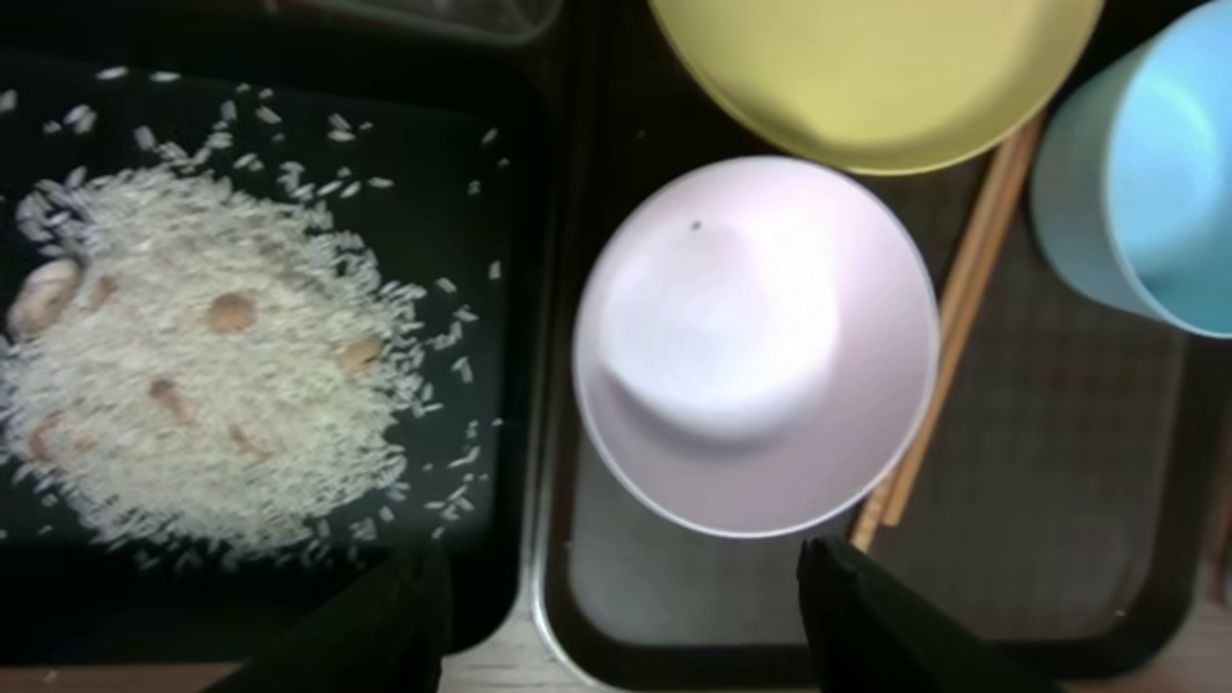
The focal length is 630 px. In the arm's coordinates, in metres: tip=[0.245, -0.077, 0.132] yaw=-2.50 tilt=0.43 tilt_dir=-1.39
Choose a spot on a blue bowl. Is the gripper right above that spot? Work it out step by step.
Blue bowl: at (1130, 179)
Spot straight below the gripper: (545, 415)
Gap right in the picture ≈ 0.249 m
Gap up in the picture ≈ 0.095 m
Picture right, in the arm's axes = (cos(yaw), sin(yaw)) = (cos(-2.50), sin(-2.50)) = (-0.801, -0.598)
Picture up, in the arm's axes = (-sin(yaw), cos(yaw)) = (0.598, -0.801)
Move = gap right × picture right + gap up × picture up = 0.249 × (-0.801, -0.598) + 0.095 × (0.598, -0.801) = (-0.143, -0.225) m
New position = tip + move = (0.245, -0.077) + (-0.143, -0.225) = (0.102, -0.302) m
Distance to move = √((-0.143)² + (-0.225)²) = 0.267 m
Lined up (within 0.02 m)? 0.267 ≥ 0.02, so no
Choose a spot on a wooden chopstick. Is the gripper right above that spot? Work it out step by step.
Wooden chopstick: at (994, 210)
Spot straight below the gripper: (545, 415)
Gap right in the picture ≈ 0.181 m
Gap up in the picture ≈ 0.079 m
Picture right, in the arm's axes = (cos(yaw), sin(yaw)) = (cos(-2.50), sin(-2.50)) = (-0.801, -0.598)
Picture up, in the arm's axes = (-sin(yaw), cos(yaw)) = (0.598, -0.801)
Move = gap right × picture right + gap up × picture up = 0.181 × (-0.801, -0.598) + 0.079 × (0.598, -0.801) = (-0.098, -0.172) m
New position = tip + move = (0.245, -0.077) + (-0.098, -0.172) = (0.147, -0.249) m
Distance to move = √((-0.098)² + (-0.172)²) = 0.198 m
Lined up (within 0.02 m)? 0.198 ≥ 0.02, so no
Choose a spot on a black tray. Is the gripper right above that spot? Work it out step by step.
Black tray: at (1046, 541)
Spot straight below the gripper: (545, 415)
Gap right in the picture ≈ 0.224 m
Gap up in the picture ≈ -0.065 m
Picture right, in the arm's axes = (cos(yaw), sin(yaw)) = (cos(-2.50), sin(-2.50)) = (-0.801, -0.598)
Picture up, in the arm's axes = (-sin(yaw), cos(yaw)) = (0.598, -0.801)
Move = gap right × picture right + gap up × picture up = 0.224 × (-0.801, -0.598) + (-0.065) × (0.598, -0.801) = (-0.218, -0.082) m
New position = tip + move = (0.245, -0.077) + (-0.218, -0.082) = (0.027, -0.159) m
Distance to move = √((-0.218)² + (-0.082)²) = 0.233 m
Lined up (within 0.02 m)? 0.233 ≥ 0.02, so no
